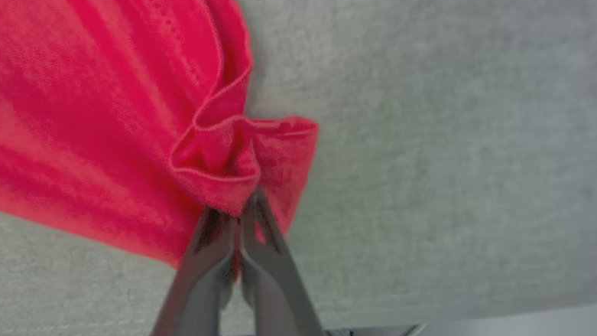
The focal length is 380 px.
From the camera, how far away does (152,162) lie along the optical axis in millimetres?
106

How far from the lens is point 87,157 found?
10.6cm

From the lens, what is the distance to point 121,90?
10.0cm

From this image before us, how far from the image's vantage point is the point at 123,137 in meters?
0.10

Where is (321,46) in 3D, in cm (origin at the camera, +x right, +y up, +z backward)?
(0.6, 3.2, -10.1)

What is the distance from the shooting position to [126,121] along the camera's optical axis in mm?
102

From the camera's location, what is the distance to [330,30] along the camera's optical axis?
0.327ft

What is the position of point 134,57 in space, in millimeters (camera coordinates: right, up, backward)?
(-46, 31, -99)

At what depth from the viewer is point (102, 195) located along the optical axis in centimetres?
10.8

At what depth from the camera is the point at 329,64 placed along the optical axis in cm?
10.2

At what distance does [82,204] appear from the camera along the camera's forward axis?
0.11 meters

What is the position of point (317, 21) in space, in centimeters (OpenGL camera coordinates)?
(0.5, 3.8, -9.9)
